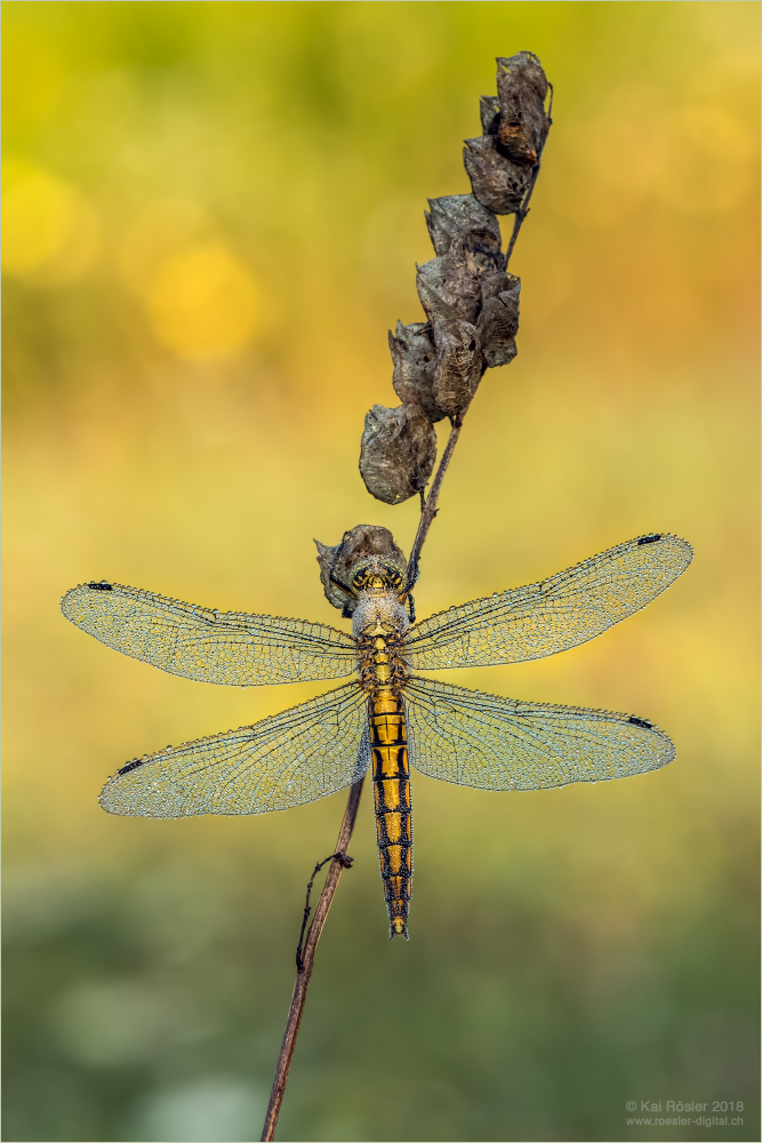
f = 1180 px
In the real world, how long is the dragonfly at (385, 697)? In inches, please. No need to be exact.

3 in

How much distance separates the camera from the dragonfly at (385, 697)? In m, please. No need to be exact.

0.15 m

